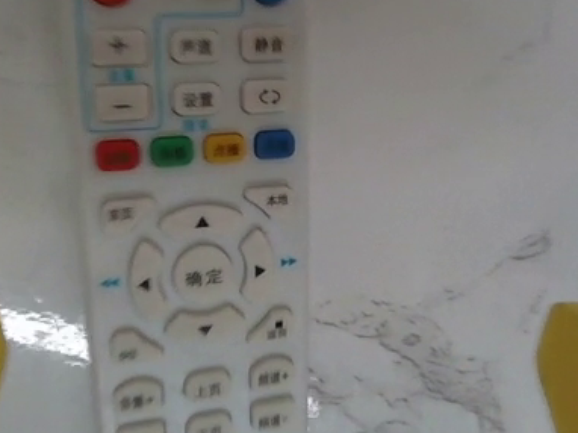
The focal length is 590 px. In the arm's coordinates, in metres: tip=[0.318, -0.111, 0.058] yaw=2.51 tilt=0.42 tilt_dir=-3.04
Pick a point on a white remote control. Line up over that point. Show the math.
White remote control: pixel (185, 29)
Going straight down, the gripper lands at: (226, 252)
Gap right in the image ~ -0.006 m
Gap up in the image ~ 0.046 m
Image right, in the arm's axes = (cos(yaw), sin(yaw)) = (cos(2.51), sin(2.51)) = (-0.807, 0.590)
Image up, in the arm's axes = (-sin(yaw), cos(yaw)) = (-0.590, -0.807)
Move = gap right * image right + gap up * image up = -0.006 * (-0.807, 0.590) + 0.046 * (-0.590, -0.807) = (-0.022, -0.041) m
Goal = tip + move = (0.318, -0.111) + (-0.022, -0.041) = (0.296, -0.152) m
Length of the move = sqrt((-0.022)**2 + (-0.041)**2) = 0.047 m
Lined up before moving (within 0.02 m)? 0.047 >= 0.02, so no
